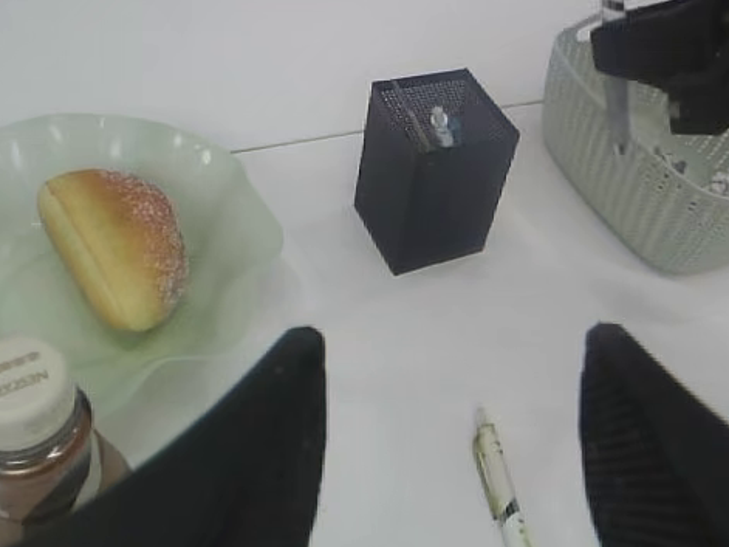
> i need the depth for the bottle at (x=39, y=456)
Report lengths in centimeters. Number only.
24.2
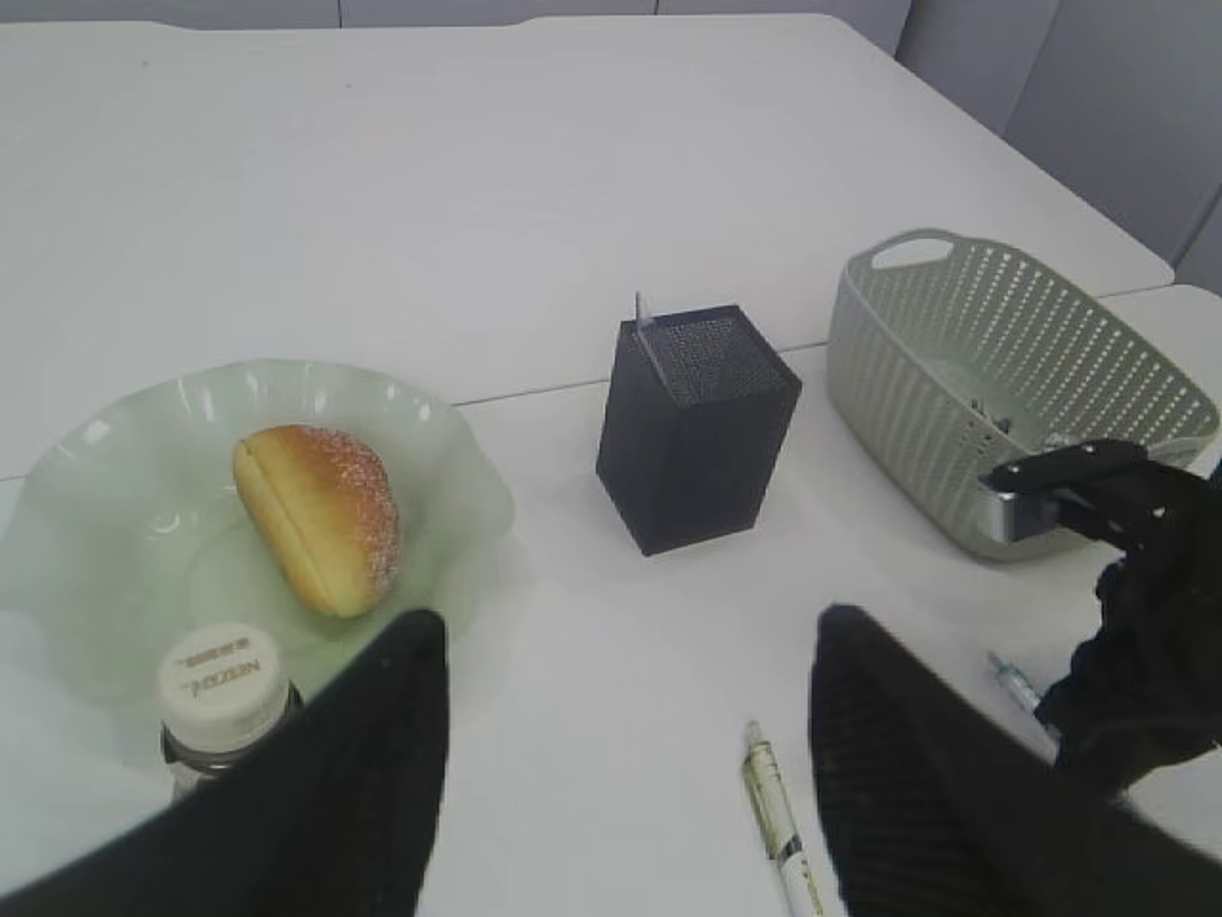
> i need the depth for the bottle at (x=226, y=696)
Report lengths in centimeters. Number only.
24.7
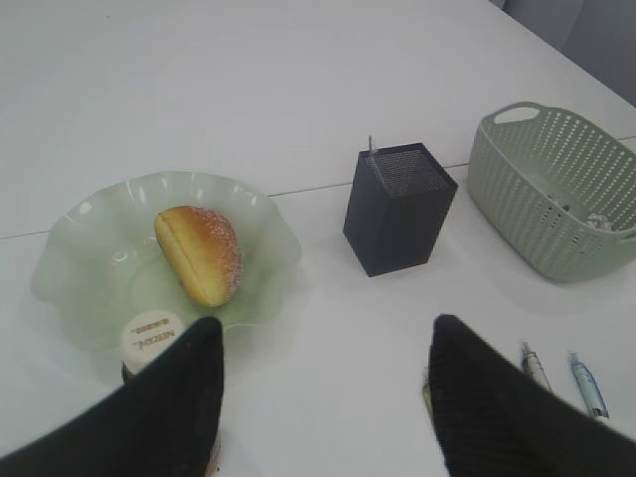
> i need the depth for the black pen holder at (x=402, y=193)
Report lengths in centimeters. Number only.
43.3
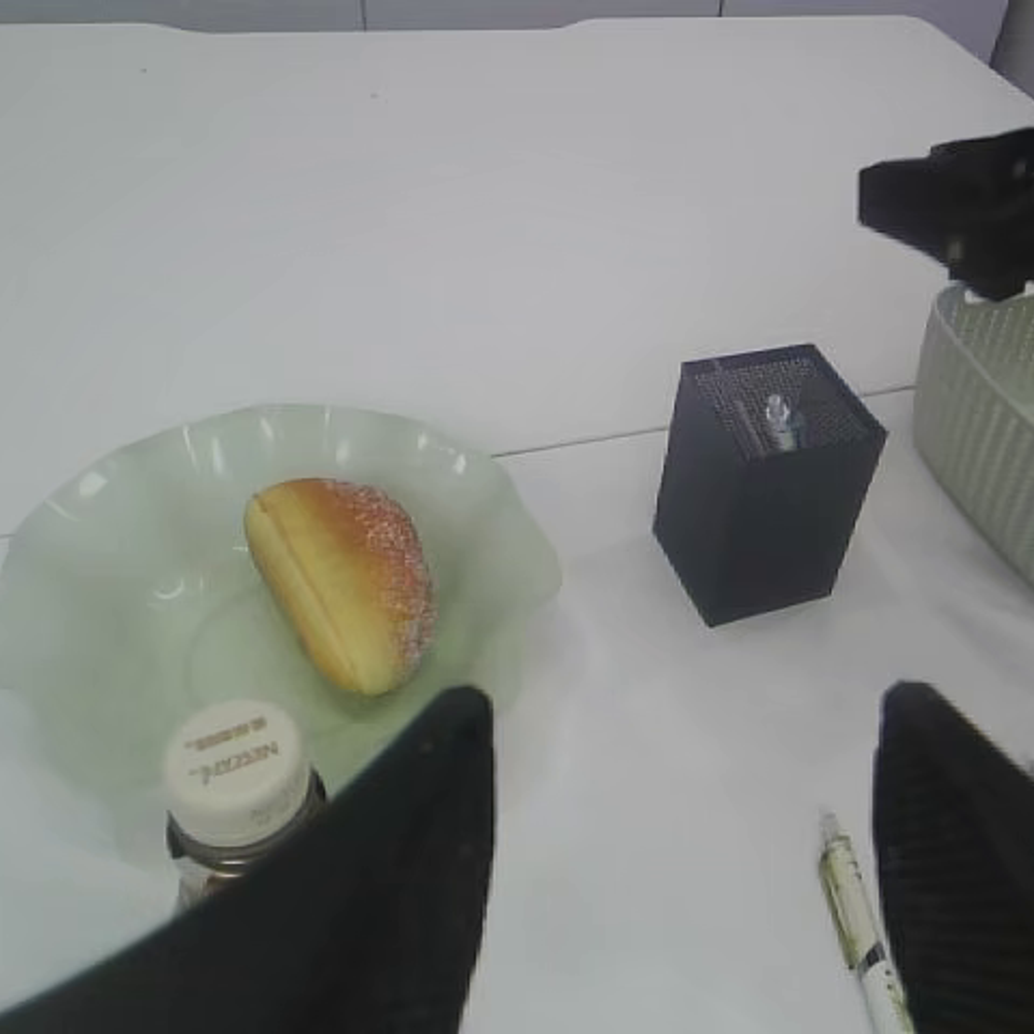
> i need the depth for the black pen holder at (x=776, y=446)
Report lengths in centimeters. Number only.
44.8
